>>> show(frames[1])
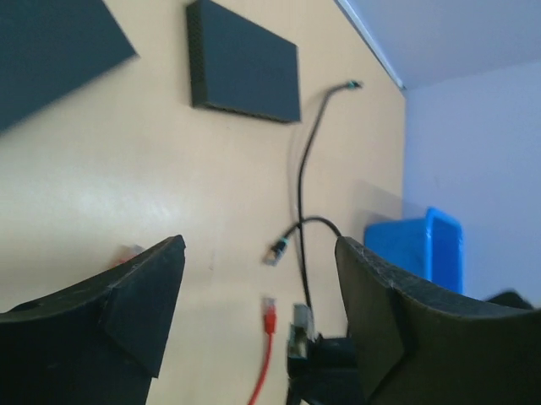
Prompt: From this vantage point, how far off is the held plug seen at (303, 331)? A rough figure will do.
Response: around 15 cm

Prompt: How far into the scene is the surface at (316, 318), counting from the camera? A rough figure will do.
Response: around 49 cm

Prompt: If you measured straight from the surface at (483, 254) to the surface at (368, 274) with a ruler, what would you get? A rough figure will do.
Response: around 76 cm

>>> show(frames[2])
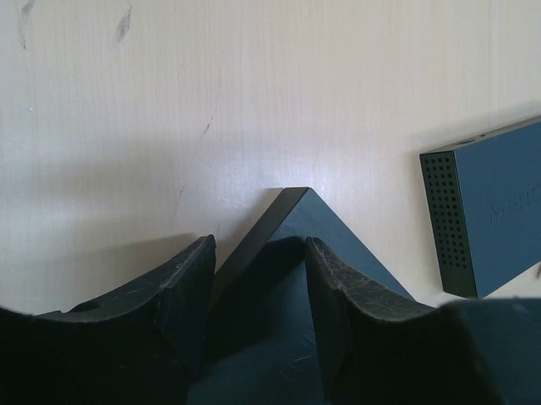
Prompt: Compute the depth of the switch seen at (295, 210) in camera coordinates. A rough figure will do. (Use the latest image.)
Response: around 15 cm

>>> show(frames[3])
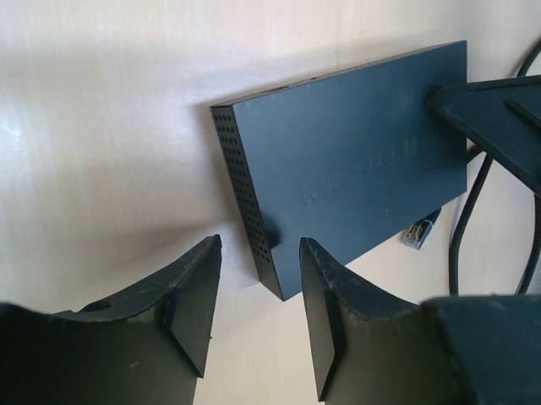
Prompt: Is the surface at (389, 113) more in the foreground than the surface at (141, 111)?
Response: no

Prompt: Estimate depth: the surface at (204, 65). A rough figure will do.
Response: around 15 cm

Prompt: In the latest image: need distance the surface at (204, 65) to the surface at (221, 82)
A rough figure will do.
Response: around 1 cm

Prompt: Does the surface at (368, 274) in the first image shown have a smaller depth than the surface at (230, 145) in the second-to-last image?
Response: yes

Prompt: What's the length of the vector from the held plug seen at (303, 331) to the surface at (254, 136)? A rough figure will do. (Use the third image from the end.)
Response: around 28 cm

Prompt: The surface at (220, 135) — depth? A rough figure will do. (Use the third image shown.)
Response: around 15 cm

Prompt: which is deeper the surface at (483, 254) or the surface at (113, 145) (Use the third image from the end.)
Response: the surface at (483, 254)

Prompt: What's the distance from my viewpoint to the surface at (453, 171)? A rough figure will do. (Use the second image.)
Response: around 20 cm

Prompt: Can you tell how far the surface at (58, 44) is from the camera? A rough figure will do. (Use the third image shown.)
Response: around 12 cm

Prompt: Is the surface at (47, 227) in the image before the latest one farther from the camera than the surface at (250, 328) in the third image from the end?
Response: no

